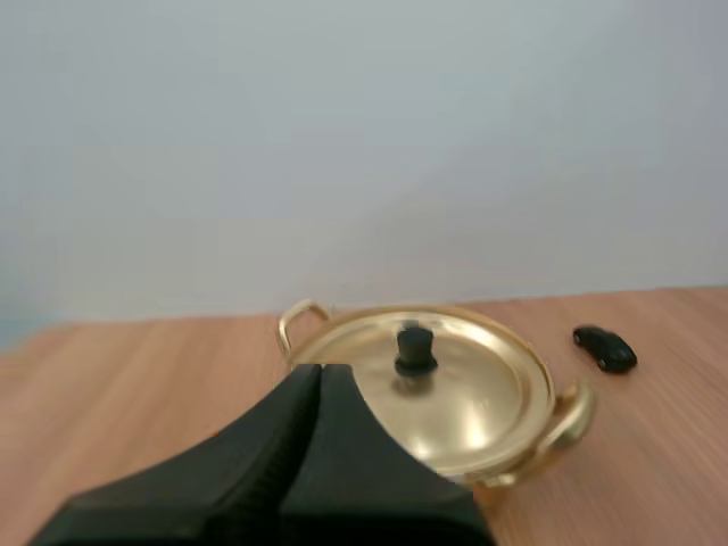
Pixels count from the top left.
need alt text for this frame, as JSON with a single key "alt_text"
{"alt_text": "Gold two-handled pot with a black-knobbed lid on a wooden table, a small black object to its right and dark gripper fingers in the foreground"}
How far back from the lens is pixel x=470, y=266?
Around 50.6 cm
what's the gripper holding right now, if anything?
Nothing visible
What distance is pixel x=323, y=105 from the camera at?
Around 42.4 cm
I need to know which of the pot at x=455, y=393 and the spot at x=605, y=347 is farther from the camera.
The spot at x=605, y=347
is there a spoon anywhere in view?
No, there's no spoon in view.
